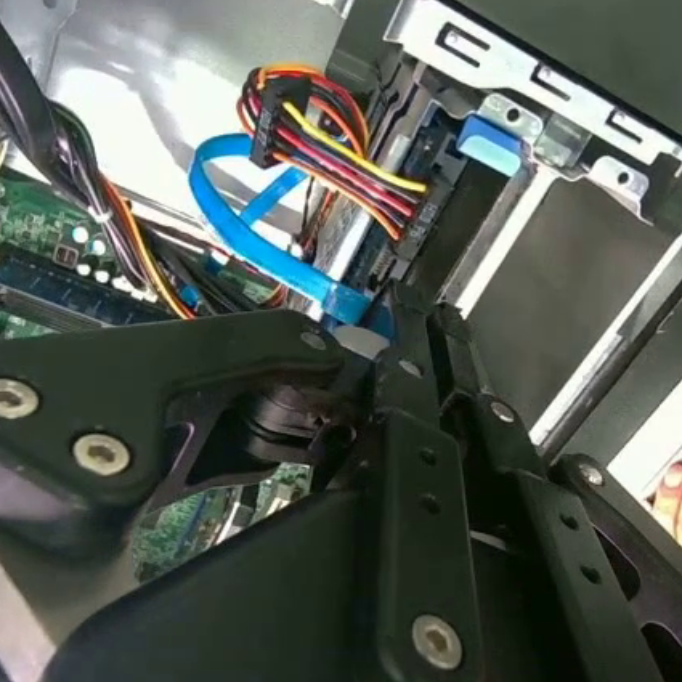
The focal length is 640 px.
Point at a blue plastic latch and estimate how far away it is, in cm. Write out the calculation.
Pixel: (482, 142)
Edge pixels: (463, 131), (520, 160)
Size in pixels = sqrt((520 - 463)**2 + (160 - 131)**2) = 64 px
Actual size ~ 1.7 cm
Depth = focal length * actual size / size in pixels = 640 * 1.7 / 64 = 17.0 cm
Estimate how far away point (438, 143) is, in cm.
17.2
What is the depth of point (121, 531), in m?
0.07
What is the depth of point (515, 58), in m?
0.14
